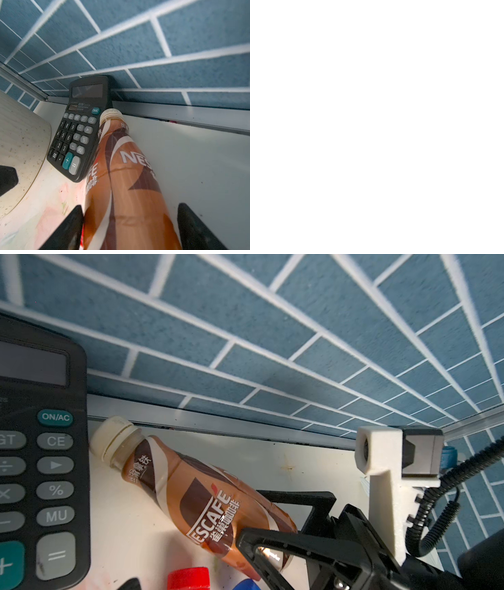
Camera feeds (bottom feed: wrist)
gripper pushed 3 centimeters where it points... still short of the calculator located at column 5, row 460? Yep
Up-down offset from the TCP line to the calculator located at column 5, row 460, per the wrist camera? Up by 2.8 centimeters
What lateral offset separates the calculator located at column 5, row 460 from the gripper's fingertips? Left by 13.6 centimeters
